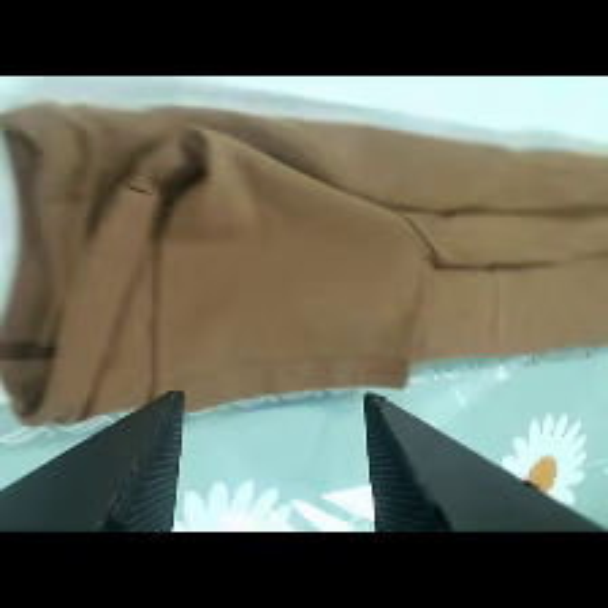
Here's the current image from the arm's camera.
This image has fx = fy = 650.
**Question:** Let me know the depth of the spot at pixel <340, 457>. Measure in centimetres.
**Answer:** 45.7 cm.

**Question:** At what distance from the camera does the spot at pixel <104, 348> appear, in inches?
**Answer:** 14.0 in.

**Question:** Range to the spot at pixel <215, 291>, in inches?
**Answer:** 15.0 in.

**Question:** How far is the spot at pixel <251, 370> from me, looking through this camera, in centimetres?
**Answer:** 40.6 cm.

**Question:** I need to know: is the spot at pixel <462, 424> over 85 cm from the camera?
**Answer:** Nope.

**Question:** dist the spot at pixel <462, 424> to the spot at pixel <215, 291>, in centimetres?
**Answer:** 24.3 cm.

